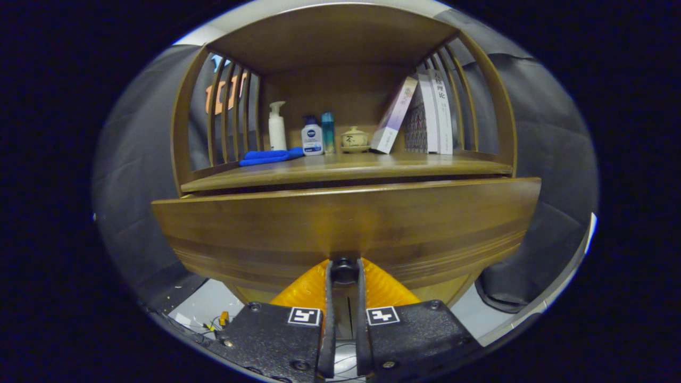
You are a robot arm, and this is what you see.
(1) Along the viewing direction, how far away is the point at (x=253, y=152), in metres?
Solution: about 0.382m
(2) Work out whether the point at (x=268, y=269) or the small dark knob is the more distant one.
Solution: the point at (x=268, y=269)
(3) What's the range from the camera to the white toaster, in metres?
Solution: can't see any white toaster
